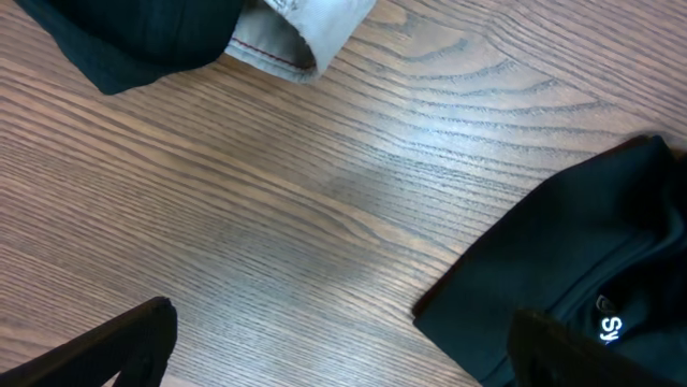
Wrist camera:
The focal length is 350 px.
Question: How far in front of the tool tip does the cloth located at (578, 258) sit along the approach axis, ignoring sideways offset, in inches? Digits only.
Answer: 4.6

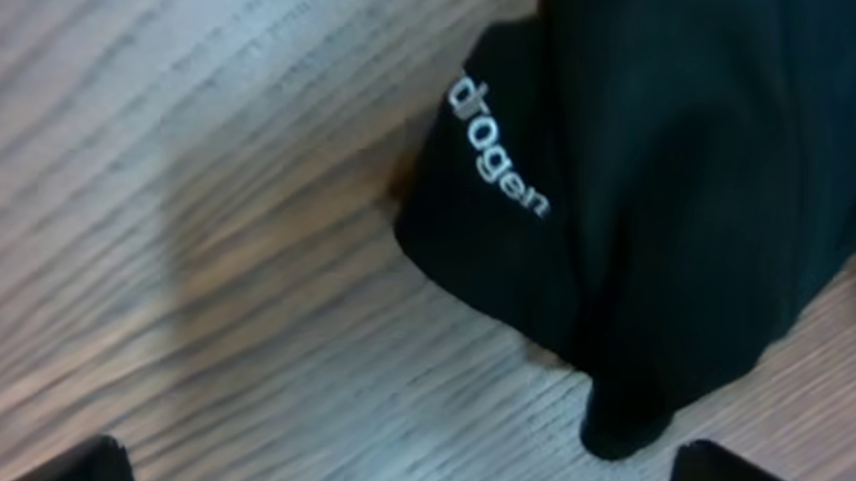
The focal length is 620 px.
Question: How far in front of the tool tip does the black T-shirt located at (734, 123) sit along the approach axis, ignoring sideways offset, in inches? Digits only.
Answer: 3.1

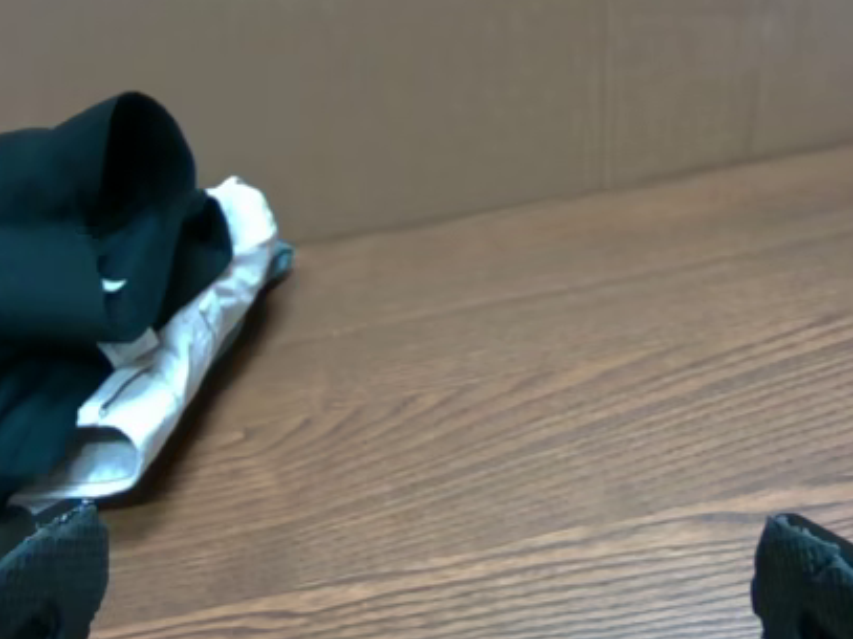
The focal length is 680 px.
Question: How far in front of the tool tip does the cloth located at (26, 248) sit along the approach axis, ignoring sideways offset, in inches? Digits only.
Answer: 8.9

